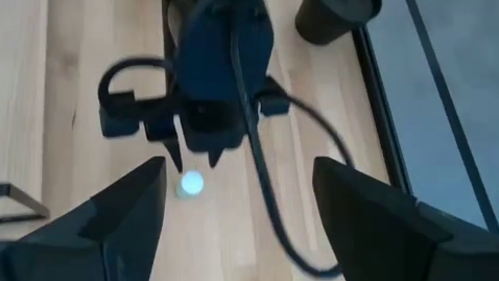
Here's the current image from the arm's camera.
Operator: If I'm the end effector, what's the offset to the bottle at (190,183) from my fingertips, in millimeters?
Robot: left: 29 millimeters / down: 158 millimeters / forward: 253 millimeters
